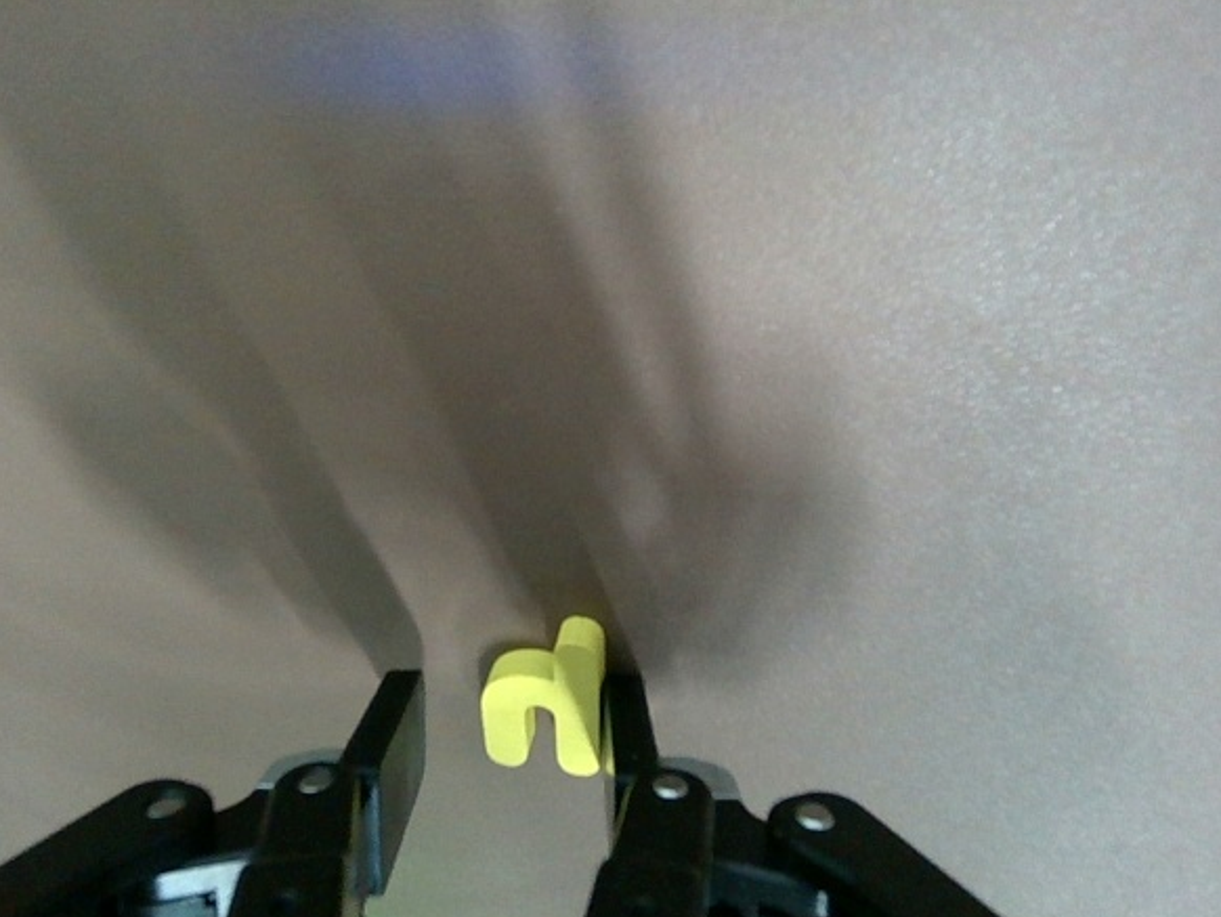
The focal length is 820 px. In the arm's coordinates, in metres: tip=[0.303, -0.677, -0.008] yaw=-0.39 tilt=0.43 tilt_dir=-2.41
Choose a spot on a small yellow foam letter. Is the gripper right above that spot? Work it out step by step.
Small yellow foam letter: pixel (557, 680)
Going straight down, the gripper lands at: (509, 744)
Error right in the picture ≈ 0.012 m
Error up in the picture ≈ 0.026 m
Picture right, in the arm's axes = (cos(yaw), sin(yaw)) = (cos(-0.39), sin(-0.39)) = (0.925, -0.380)
Picture up, in the arm's axes = (-sin(yaw), cos(yaw)) = (0.380, 0.925)
Move = error right · picture right + error up · picture up = 0.012 · (0.925, -0.380) + 0.026 · (0.380, 0.925) = (0.021, 0.019) m
Target = tip + move = (0.303, -0.677) + (0.021, 0.019) = (0.324, -0.658) m
Distance to move = √(0.021² + 0.019²) = 0.028 m
Lined up (within 0.02 m)? 0.028 ≥ 0.02, so no
